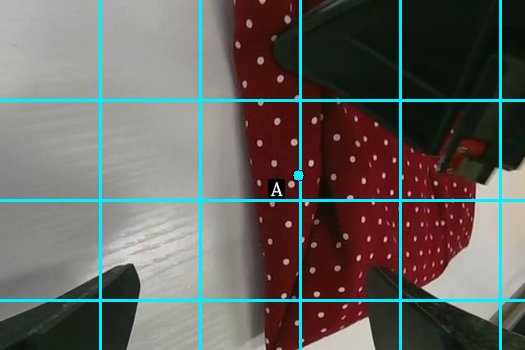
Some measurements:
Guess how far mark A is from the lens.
209 mm
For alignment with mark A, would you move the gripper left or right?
Right
